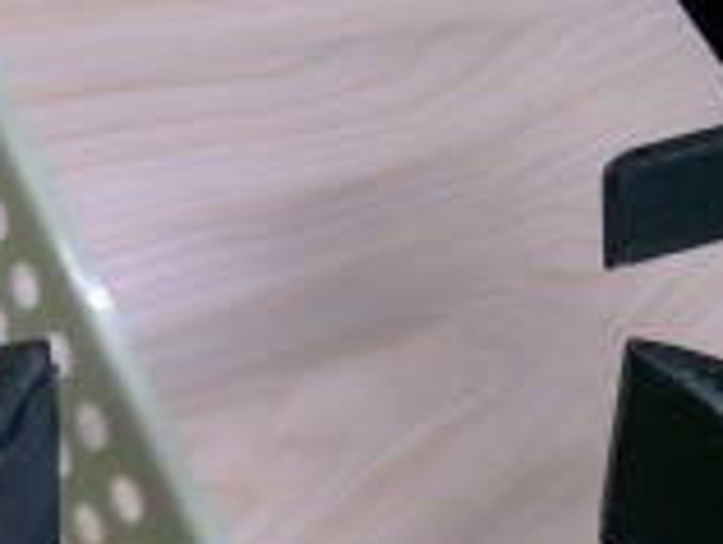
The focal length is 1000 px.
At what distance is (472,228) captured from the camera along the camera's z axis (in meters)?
0.403

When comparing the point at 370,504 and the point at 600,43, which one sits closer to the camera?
the point at 370,504

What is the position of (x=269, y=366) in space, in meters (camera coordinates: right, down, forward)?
(-0.029, 0.029, 0.305)

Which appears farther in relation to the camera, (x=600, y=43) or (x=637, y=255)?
(x=600, y=43)

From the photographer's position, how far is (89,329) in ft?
0.581

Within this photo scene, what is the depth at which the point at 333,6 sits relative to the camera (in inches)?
16.51

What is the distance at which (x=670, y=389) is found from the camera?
0.091 m

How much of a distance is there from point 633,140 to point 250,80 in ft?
0.752

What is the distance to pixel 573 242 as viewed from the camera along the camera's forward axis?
441 mm

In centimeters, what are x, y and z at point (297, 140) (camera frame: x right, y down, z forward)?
(-2.4, -4.7, 36.4)

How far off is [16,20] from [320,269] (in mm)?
126

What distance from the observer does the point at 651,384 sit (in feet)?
0.307

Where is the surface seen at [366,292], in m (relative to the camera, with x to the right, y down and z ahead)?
(0.001, 0.008, 0.348)

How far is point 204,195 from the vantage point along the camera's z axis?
0.324m

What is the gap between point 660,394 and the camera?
9.2 cm

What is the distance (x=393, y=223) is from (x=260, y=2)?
10.1cm

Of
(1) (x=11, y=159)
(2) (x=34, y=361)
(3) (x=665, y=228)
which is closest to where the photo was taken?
(2) (x=34, y=361)

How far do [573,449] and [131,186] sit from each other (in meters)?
0.187

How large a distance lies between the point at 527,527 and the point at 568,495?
0.092ft

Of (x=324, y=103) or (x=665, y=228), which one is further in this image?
(x=324, y=103)

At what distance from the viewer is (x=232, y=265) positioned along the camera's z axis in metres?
0.317

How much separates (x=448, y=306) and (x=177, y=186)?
0.111m

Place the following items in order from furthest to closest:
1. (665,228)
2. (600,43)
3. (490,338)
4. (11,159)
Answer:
(600,43), (490,338), (665,228), (11,159)
